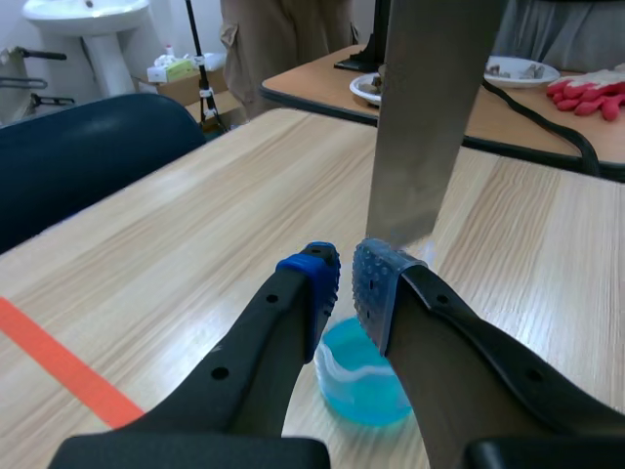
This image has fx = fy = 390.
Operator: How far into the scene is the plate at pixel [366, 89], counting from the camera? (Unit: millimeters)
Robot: 735mm
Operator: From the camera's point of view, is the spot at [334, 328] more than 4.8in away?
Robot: yes
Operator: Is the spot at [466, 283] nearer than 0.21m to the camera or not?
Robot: no
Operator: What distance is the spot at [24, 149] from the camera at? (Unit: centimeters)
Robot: 49.1cm
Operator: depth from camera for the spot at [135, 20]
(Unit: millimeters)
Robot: 2104mm
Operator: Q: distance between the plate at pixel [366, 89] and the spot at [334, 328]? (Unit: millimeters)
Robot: 576mm
